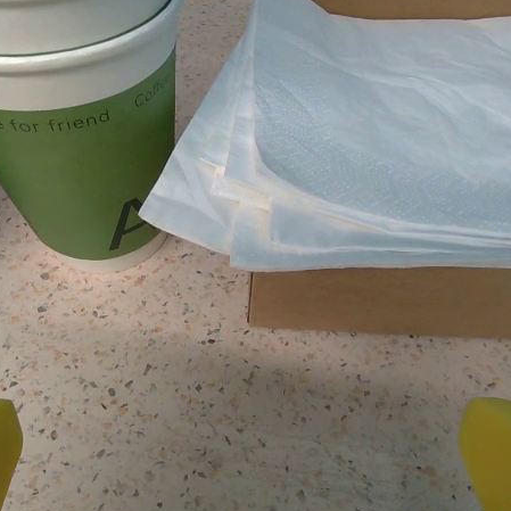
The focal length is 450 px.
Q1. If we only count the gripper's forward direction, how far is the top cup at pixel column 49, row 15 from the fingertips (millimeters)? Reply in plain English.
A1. Looks like 53 mm.

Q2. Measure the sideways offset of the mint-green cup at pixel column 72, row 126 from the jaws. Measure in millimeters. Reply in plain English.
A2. About 49 mm to the left.

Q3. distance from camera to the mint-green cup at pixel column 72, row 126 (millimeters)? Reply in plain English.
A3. Estimated at 133 mm.

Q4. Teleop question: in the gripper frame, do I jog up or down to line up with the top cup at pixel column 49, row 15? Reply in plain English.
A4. It's up.

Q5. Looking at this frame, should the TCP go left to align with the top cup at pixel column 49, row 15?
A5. Yes

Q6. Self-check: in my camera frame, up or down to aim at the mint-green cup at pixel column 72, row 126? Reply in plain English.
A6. That's a move up.

